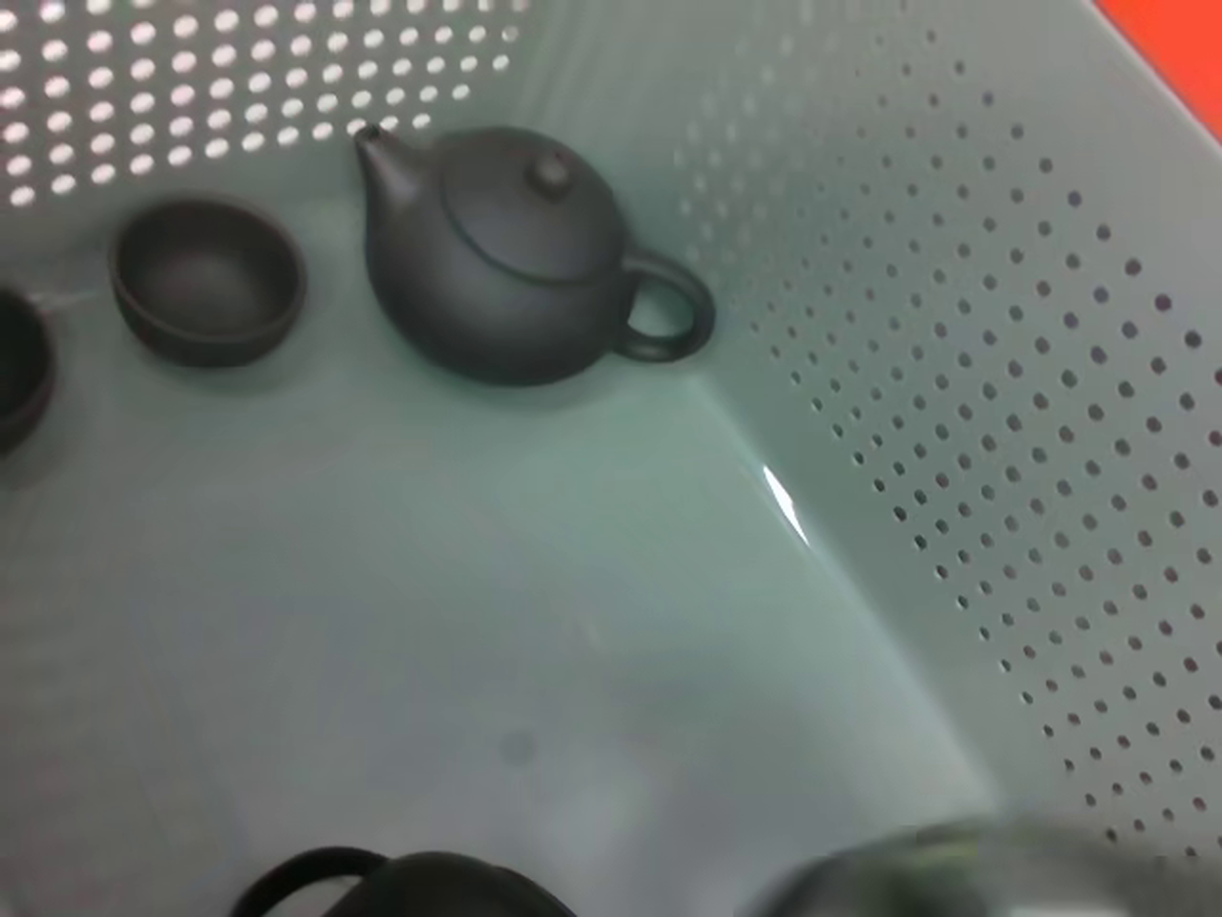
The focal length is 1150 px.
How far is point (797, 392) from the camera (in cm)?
34.4
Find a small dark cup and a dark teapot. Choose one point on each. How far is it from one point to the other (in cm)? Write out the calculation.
Small dark cup: at (205, 276), depth ≈ 30.8 cm
Dark teapot: at (506, 268), depth ≈ 31.3 cm
Difference in the image plane ≈ 7.9 cm
Depth difference = 31.3 - 30.8 = 0.5 cm
Distance = sqrt(difference in the image plane^2 + depth difference^2) = sqrt(7.9^2 + 0.5^2) = 7.9 cm
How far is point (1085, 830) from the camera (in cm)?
32.0
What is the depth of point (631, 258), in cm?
34.2
